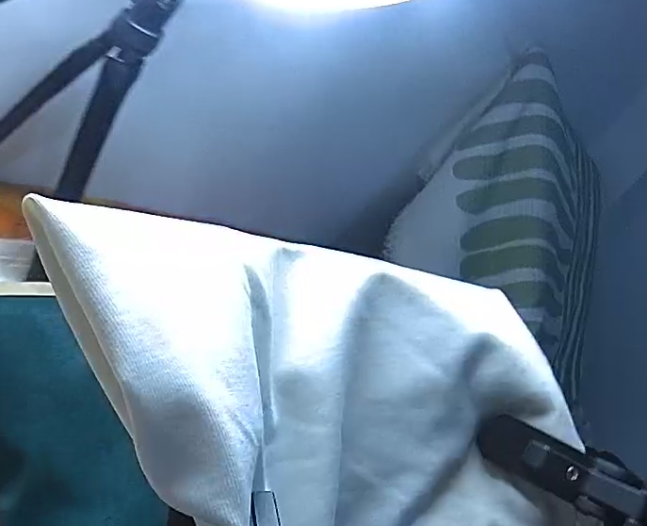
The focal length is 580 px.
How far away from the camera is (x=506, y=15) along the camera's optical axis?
57.5cm

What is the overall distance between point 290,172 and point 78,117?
26.5cm

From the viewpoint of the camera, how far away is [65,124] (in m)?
0.36

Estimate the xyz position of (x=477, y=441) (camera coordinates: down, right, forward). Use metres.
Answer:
(0.067, 0.062, 0.213)

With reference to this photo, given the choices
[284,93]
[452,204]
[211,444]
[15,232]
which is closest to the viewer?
[211,444]

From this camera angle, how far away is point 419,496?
0.617 ft

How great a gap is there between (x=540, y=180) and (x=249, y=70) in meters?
0.39

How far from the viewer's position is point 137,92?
400 mm

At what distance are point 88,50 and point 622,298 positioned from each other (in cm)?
109.8

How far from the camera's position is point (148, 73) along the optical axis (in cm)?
39.3

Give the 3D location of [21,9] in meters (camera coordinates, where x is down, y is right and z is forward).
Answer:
(-0.159, -0.170, 0.288)

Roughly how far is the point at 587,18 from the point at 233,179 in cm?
51.9

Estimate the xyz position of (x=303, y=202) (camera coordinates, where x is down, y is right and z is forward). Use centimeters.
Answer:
(-6.9, -2.1, 65.2)

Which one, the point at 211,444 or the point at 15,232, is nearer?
the point at 211,444

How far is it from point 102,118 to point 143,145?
0.13 metres

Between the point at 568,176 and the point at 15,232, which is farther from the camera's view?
the point at 568,176

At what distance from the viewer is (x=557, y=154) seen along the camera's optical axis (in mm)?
679

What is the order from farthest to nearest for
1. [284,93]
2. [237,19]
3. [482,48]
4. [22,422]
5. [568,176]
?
[568,176] → [482,48] → [284,93] → [237,19] → [22,422]

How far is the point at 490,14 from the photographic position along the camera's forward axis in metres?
0.56

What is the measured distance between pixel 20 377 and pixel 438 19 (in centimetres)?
48.8

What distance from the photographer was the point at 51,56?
0.32 metres

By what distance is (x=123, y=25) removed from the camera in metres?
0.30

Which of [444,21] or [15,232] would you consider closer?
[15,232]
